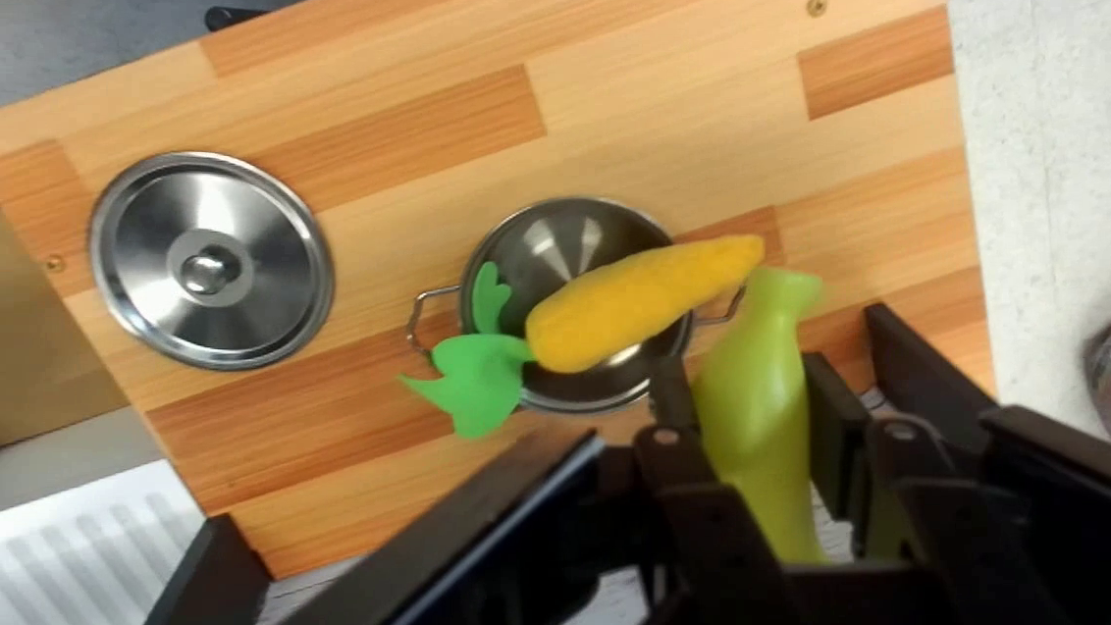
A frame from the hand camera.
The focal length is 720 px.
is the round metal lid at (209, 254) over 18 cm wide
Nope

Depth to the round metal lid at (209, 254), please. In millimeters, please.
Maybe 308 mm.

